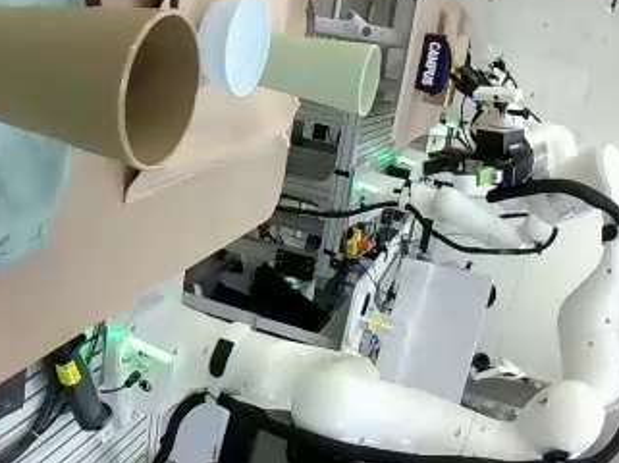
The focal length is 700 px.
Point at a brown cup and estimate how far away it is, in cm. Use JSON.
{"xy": [105, 80], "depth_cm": 33.6}
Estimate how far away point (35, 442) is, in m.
0.94
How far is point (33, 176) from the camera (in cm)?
54.4
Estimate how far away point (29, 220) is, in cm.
55.7
